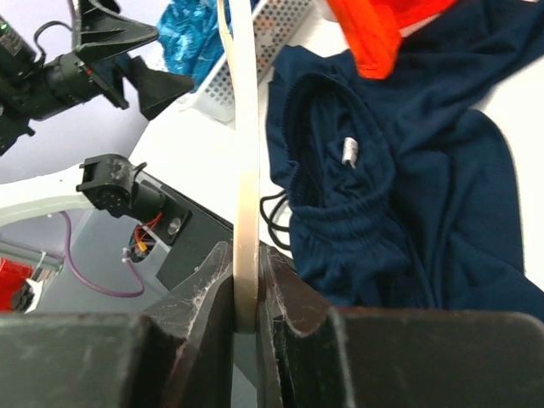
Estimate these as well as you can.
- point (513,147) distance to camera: 0.357m
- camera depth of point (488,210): 0.344m
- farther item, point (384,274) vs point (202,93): point (202,93)
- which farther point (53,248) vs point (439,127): point (53,248)
